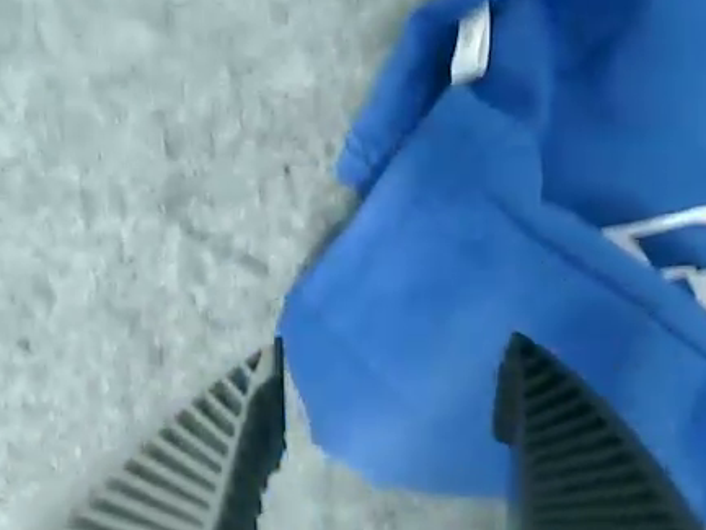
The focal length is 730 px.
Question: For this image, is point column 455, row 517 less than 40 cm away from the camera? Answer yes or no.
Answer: yes

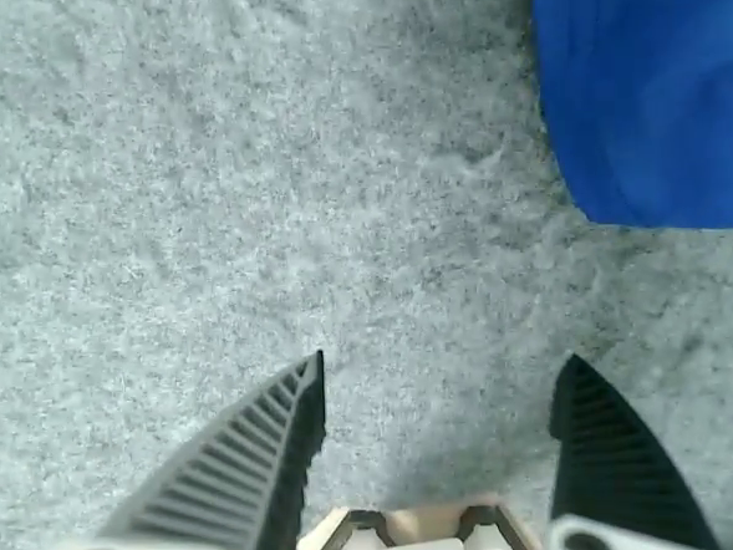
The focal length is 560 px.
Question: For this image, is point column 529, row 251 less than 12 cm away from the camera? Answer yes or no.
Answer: no

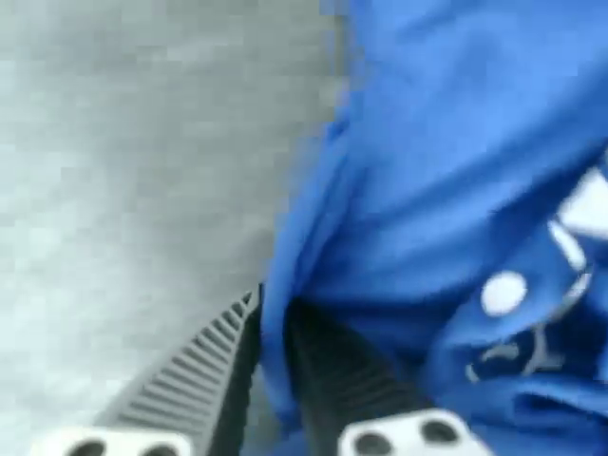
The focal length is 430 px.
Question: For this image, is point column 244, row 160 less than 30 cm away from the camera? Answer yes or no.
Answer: yes

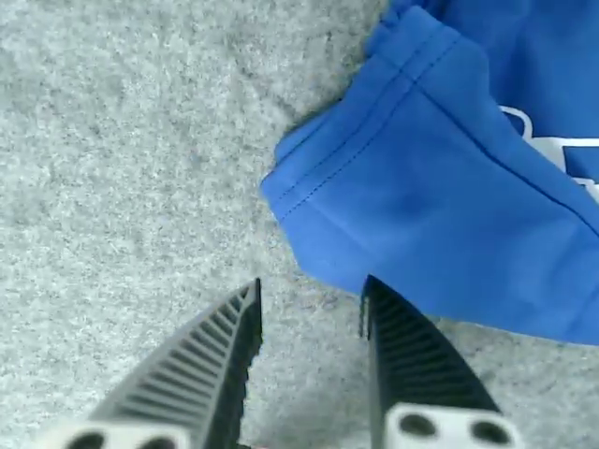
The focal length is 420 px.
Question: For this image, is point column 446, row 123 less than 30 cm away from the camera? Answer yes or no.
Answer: yes

